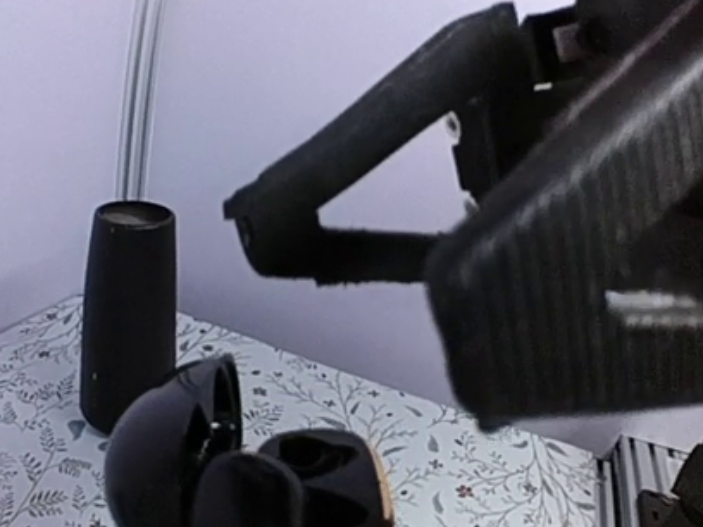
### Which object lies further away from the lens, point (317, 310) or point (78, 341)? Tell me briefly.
Probably point (317, 310).

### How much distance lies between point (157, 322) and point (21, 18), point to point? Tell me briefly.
Somewhere around 0.371 metres.

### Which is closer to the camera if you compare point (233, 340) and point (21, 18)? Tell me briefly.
Closer: point (21, 18)

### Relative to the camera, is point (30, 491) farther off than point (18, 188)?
no

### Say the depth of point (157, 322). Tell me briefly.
Roughly 0.493 metres.

